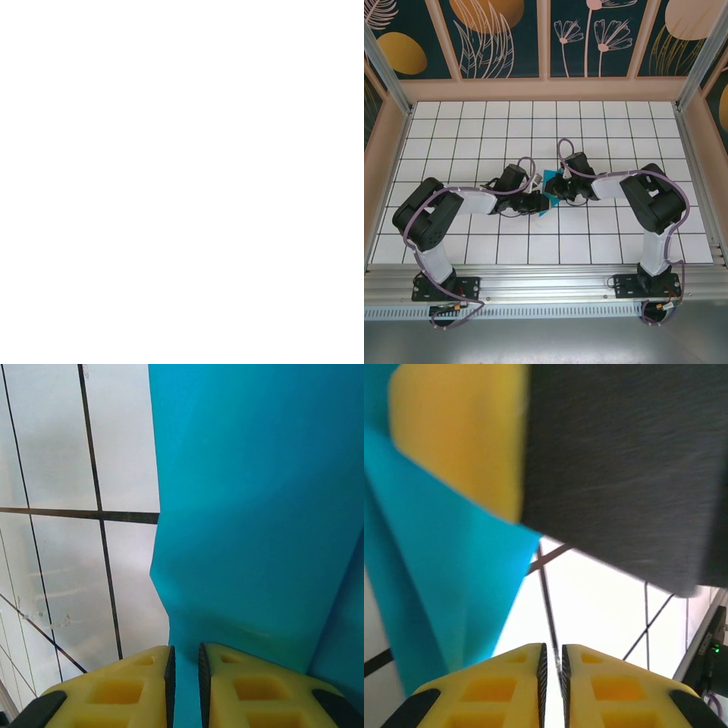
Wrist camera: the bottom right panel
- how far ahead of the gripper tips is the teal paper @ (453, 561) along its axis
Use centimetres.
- 1.3 centimetres.
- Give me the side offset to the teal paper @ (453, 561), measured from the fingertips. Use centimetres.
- 3.2 centimetres to the left.
